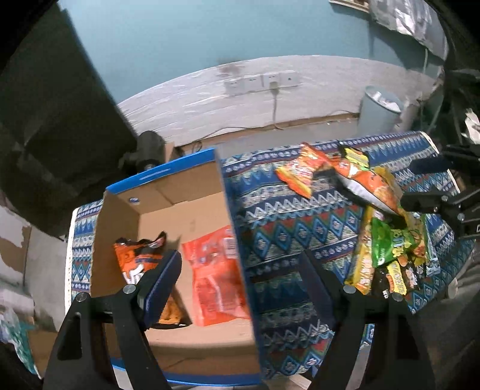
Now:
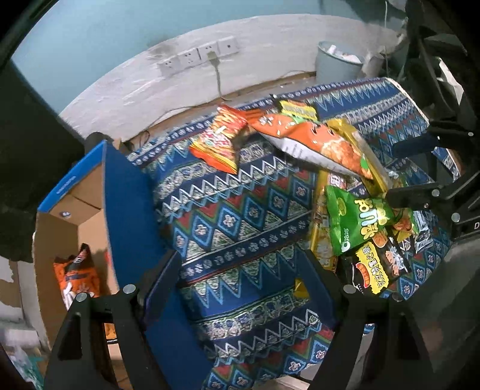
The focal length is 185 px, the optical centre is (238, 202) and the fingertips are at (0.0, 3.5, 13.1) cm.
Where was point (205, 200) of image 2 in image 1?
[286, 215]
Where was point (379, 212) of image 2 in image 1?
[405, 238]
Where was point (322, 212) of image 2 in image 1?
[368, 235]
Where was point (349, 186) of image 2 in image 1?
[386, 220]
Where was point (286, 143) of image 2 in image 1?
[351, 183]
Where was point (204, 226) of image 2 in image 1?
[285, 234]
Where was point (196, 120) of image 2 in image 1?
[278, 148]
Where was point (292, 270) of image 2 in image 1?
[342, 276]
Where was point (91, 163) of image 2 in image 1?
[195, 162]
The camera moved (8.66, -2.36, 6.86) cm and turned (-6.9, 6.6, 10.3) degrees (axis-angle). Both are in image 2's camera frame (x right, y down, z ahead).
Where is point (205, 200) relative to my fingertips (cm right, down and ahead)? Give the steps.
In image 1: (286, 215)
Lens distortion: small
With the camera's turn undone = (286, 215) rotated by (6.9, -6.6, -10.3) degrees = (263, 186)
Disparity in x = 263 − 205 = 58 px
Pixels from centre = 263 − 238 = 25 px
Depth = (focal length × move right − pixels from centre × move ahead) ÷ disparity = (185 × 8.66 − 25 × 6.86) ÷ 58 = (1602.1 − 171.5) ÷ 58 = 1430.6 ÷ 58 = 24.7 cm
Right of the camera = (x − centre x) × depth ÷ focal length = (205 − 238) × 24.7 ÷ 185 = -4.4 cm
Down from the camera = (y − centre y) × depth ÷ focal length = (200 − 202) × 24.7 ÷ 185 = -0.3 cm
Offset = (right, down, depth) − fingertips = (-4.4, -0.3, 24.7) − (0.0, 3.5, 13.1) = (-4.4, -3.8, 11.6) cm
Between the fingers? no
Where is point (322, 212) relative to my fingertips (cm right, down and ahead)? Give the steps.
In image 1: (368, 235)
Lens distortion: too large to triangulate
Depth ≈ 19.7 cm
Right of the camera ≈ 9.7 cm
Down from the camera ≈ 1.2 cm
Offset = (right, down, depth) − fingertips = (9.7, 1.2, 19.7) − (0.0, 3.5, 13.1) = (9.7, -2.3, 6.6) cm
Between the fingers? no
